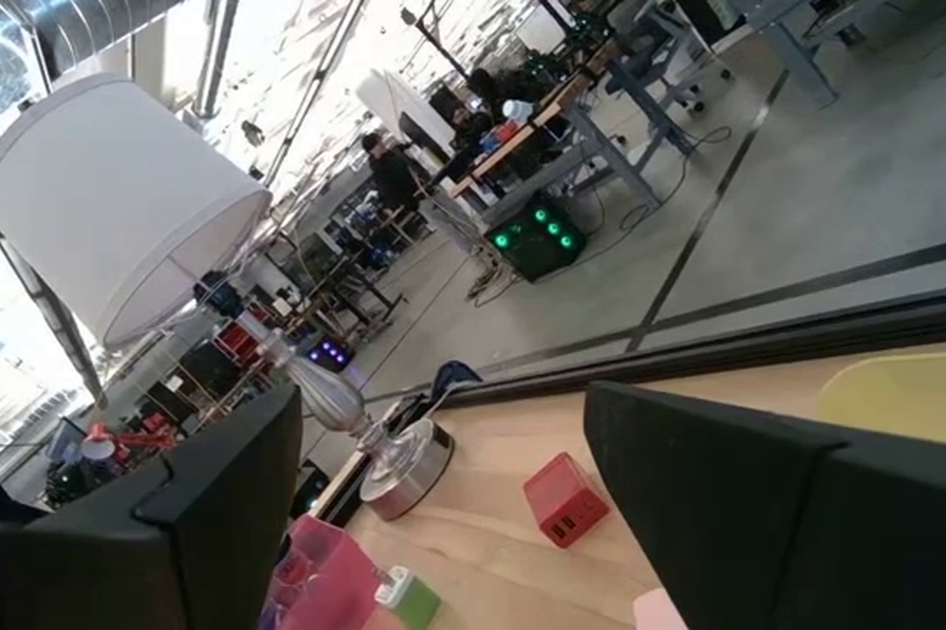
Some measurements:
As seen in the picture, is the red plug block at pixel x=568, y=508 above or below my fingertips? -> Below.
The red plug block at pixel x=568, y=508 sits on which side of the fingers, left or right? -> Right.
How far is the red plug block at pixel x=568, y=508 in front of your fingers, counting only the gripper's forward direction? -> ~22.5 cm.
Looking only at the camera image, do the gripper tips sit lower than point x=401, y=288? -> Yes.
